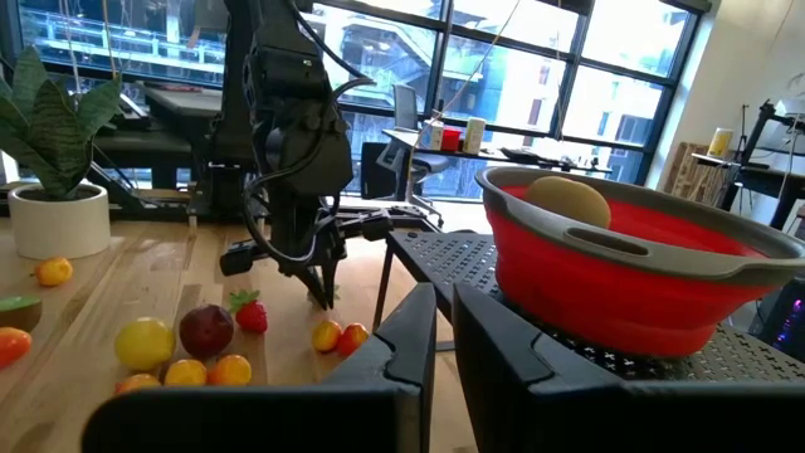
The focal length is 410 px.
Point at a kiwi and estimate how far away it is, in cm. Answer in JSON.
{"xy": [20, 308], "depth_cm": 35.0}
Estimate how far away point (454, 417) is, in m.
0.36
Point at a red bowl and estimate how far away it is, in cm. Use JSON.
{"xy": [635, 285], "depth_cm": 19.1}
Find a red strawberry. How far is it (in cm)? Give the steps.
Location: (247, 308)
Endpoints: (241, 290), (255, 332)
Apparent span = √((255 − 241)² + (332 − 290)²) = 44 px
Real span ≈ 4.9 cm
Distance from the camera = focal length × real span / apparent span = 410 × 4.9 / 44 = 45.7 cm
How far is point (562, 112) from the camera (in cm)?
392.6
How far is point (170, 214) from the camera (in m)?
0.67
